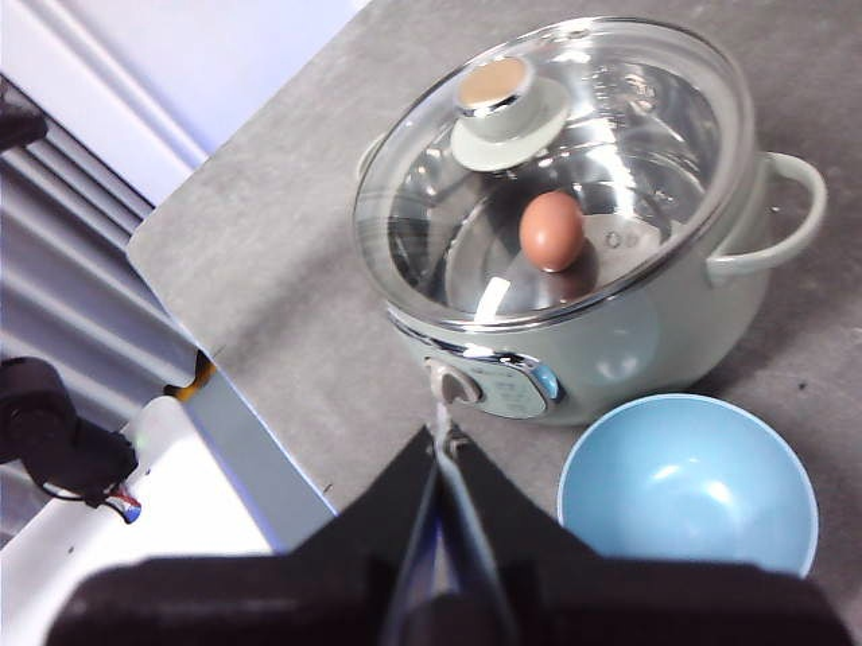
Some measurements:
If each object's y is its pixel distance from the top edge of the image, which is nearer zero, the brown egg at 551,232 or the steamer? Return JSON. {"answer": "the brown egg"}
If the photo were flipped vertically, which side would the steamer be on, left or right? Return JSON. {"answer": "right"}
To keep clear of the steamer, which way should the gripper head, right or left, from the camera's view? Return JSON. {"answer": "left"}
